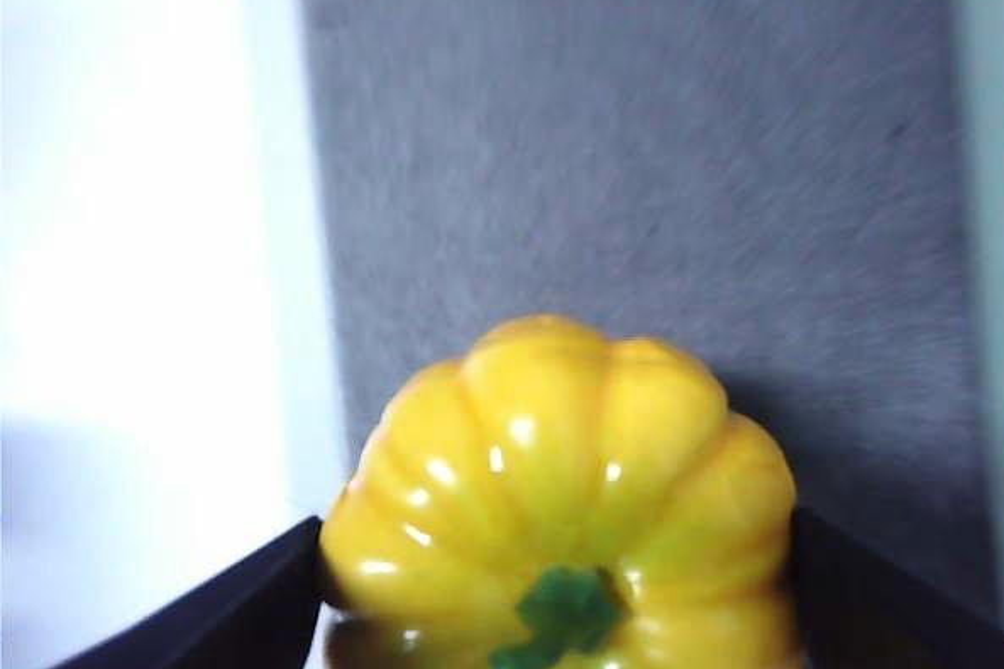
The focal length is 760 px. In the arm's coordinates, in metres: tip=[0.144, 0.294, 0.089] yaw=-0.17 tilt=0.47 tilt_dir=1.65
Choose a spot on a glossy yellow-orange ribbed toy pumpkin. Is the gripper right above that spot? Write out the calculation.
Glossy yellow-orange ribbed toy pumpkin: at (568, 603)
Going straight down, the gripper lands at: (561, 539)
Error right in the picture: about 0.002 m
Error up in the picture: about -0.007 m
Picture right, in the arm's axes = (cos(yaw), sin(yaw)) = (cos(-0.17), sin(-0.17)) = (0.986, -0.169)
Picture up, in the arm's axes = (-sin(yaw), cos(yaw)) = (0.169, 0.986)
Move = error right * picture right + error up * picture up = 0.002 * (0.986, -0.169) + (-0.007) * (0.169, 0.986) = (0.001, -0.007) m
Goal = tip + move = (0.144, 0.294) + (0.001, -0.007) = (0.145, 0.287) m
Length of the move = sqrt(0.001^2 + (-0.007)^2) = 0.007 m
Lined up (within 0.02 m)? 0.007 < 0.02, so yes
